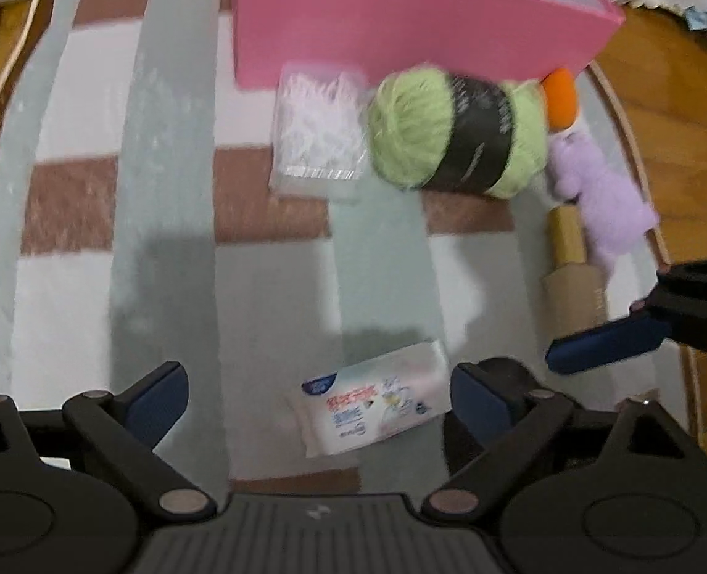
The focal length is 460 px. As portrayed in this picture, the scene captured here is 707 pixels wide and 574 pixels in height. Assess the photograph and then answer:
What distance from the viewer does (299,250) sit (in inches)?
10.75

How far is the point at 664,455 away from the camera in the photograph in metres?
0.07

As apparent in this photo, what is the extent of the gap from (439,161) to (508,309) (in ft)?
0.35

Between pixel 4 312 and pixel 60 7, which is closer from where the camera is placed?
pixel 4 312

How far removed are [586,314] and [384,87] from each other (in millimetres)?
190

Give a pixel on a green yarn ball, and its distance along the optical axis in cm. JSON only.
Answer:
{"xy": [453, 134], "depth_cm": 24.3}

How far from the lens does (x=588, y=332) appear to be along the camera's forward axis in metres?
0.17

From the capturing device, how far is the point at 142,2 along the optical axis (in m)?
0.30

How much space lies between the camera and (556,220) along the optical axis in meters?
0.30

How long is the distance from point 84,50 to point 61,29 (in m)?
0.04

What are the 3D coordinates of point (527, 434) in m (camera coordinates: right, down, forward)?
(0.033, 0.028, 0.079)

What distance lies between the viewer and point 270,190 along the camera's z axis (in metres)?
0.28

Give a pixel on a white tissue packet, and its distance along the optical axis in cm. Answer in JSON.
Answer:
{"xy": [373, 399], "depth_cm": 23.6}

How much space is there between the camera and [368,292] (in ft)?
0.90

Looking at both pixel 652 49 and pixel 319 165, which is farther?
pixel 652 49

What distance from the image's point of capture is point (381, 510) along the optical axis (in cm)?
6.3

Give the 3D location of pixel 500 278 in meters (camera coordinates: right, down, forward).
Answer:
(0.098, -0.005, 0.298)

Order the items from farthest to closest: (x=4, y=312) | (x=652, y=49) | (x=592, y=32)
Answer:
1. (x=652, y=49)
2. (x=592, y=32)
3. (x=4, y=312)

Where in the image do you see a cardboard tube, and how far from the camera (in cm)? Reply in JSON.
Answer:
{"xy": [574, 275], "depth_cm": 27.8}

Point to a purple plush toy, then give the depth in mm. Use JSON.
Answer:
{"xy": [595, 189], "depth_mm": 302}

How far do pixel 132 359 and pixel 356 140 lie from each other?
7.25 inches

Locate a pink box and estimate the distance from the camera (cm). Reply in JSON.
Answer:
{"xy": [404, 29], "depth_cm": 26.1}
